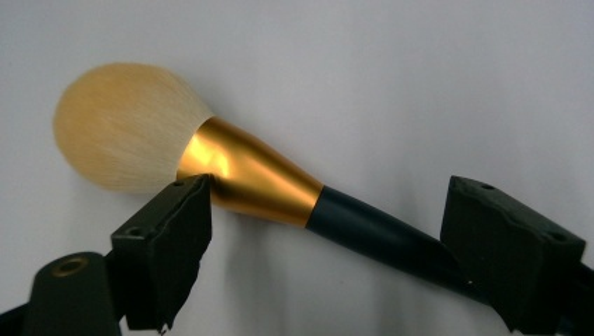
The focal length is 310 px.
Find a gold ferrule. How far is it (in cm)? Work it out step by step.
Pixel: (262, 186)
Edges: (188, 145), (311, 210)
Apparent size = √((311 - 188)² + (210 - 145)²) = 139 px
Physical size ≈ 4.6 cm
Distance = focal length × physical size / apparent size = 310 × 4.6 / 139 = 10.3 cm
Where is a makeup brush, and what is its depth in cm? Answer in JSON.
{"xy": [143, 136], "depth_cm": 10.3}
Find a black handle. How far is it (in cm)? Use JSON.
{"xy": [348, 220], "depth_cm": 10.6}
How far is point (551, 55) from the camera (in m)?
0.139
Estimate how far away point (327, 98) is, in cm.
13.3
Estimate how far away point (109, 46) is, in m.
0.140
